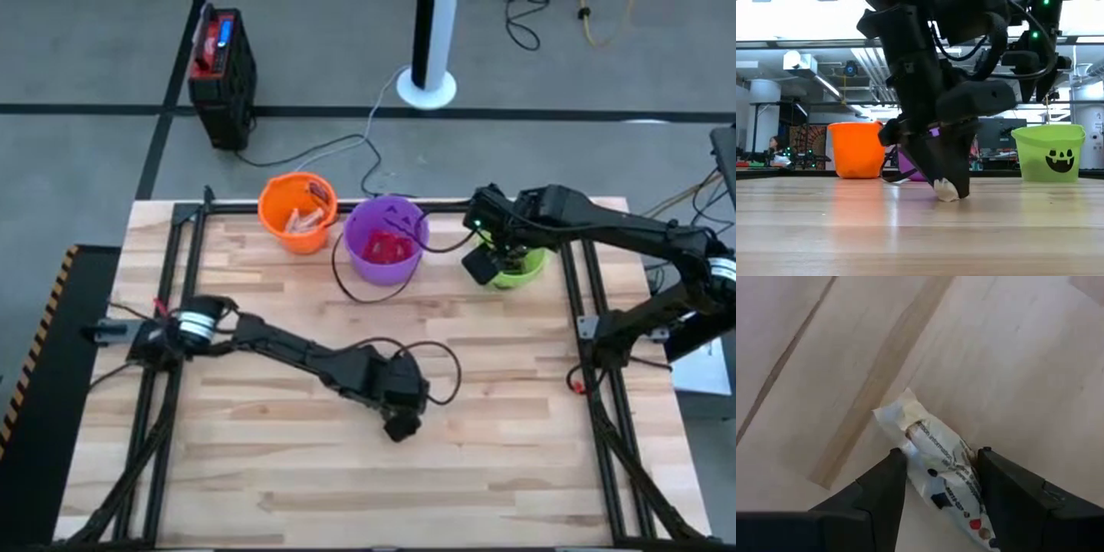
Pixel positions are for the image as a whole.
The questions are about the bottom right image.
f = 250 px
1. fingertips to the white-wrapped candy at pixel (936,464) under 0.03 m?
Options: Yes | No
Yes
